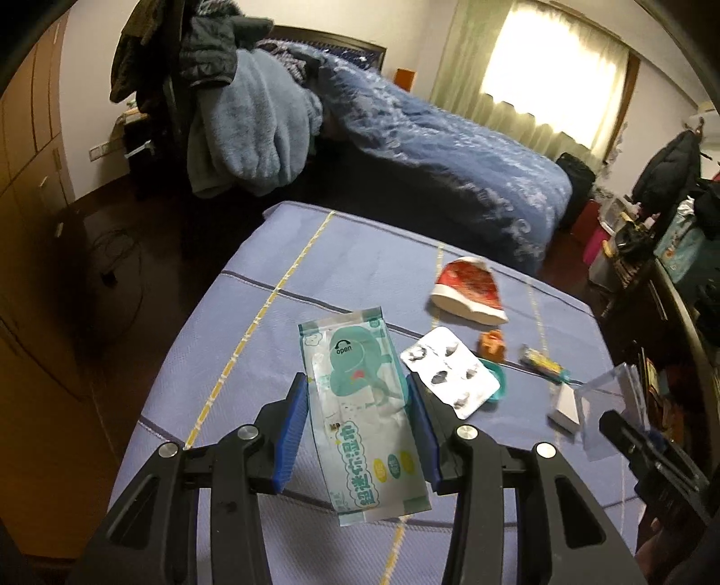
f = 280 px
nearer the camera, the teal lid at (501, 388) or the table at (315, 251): the teal lid
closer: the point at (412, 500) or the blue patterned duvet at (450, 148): the point at (412, 500)
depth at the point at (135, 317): 72.6 centimeters
